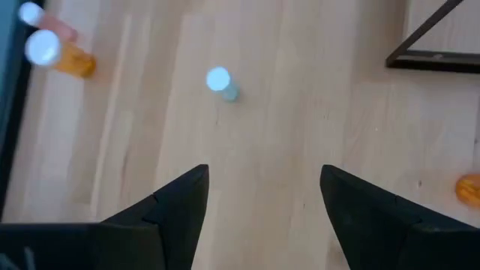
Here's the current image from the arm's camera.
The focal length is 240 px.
Q: If a person described the pinkish bottle @ (32, 15) as being to the left of the orange bottle @ (467, 188) here, did they make an error?
A: no
Q: From the camera's view, which of the two is not the rightmost: the pinkish bottle @ (32, 15) or the orange bottle @ (467, 188)?
A: the pinkish bottle
